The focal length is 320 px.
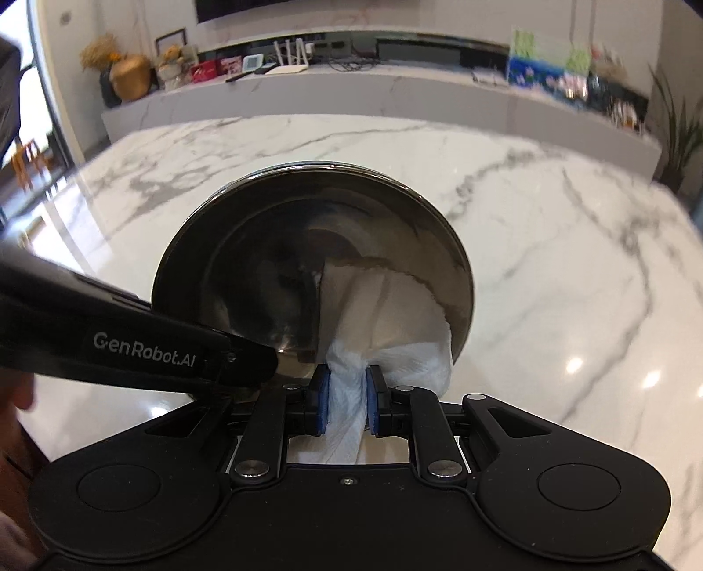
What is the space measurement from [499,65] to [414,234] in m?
1.614

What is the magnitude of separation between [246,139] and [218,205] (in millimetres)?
401

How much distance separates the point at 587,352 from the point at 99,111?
2979 mm

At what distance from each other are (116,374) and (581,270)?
306 millimetres

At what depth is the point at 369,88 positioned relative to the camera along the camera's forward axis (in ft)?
3.913

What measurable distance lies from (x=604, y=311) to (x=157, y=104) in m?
2.213

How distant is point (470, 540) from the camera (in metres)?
0.038

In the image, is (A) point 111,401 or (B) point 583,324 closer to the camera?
(A) point 111,401

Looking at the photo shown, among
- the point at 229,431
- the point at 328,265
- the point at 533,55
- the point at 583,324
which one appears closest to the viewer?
the point at 229,431

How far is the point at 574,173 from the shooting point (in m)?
0.347

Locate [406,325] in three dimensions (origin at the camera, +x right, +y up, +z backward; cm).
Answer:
(2.3, -1.2, -13.0)

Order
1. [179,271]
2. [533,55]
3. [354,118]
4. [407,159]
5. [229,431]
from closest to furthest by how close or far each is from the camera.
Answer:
[229,431] → [179,271] → [407,159] → [354,118] → [533,55]

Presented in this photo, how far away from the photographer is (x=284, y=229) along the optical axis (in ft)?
0.431

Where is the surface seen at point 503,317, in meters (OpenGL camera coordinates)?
(0.104, -0.015, -0.205)

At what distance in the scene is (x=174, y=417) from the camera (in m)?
0.073

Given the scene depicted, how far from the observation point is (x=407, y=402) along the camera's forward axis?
9.7cm

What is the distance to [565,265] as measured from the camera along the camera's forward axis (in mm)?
234

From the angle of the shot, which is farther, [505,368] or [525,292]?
[525,292]

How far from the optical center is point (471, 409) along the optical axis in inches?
3.23

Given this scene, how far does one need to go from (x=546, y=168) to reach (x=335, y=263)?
0.371 metres

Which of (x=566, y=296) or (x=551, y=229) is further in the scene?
(x=551, y=229)

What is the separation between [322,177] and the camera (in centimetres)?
10.8

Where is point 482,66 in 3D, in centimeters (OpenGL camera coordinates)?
(62.9, 107.9, -118.6)
